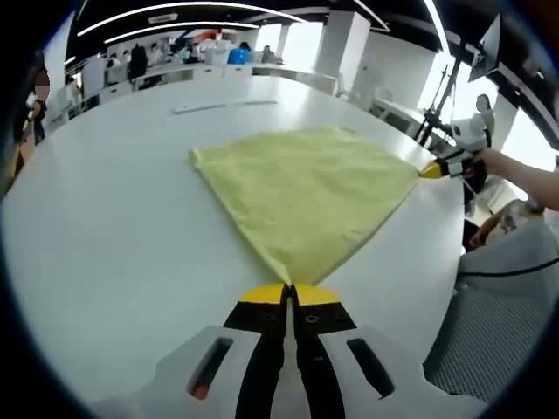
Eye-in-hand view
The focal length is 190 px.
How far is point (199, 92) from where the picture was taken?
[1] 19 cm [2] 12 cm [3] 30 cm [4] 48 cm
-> [4]
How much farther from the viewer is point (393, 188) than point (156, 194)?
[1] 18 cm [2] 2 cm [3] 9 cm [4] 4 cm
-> [3]
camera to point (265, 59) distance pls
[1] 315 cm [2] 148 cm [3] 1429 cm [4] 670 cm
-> [1]
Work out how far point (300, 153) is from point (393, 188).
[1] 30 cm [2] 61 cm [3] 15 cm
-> [3]
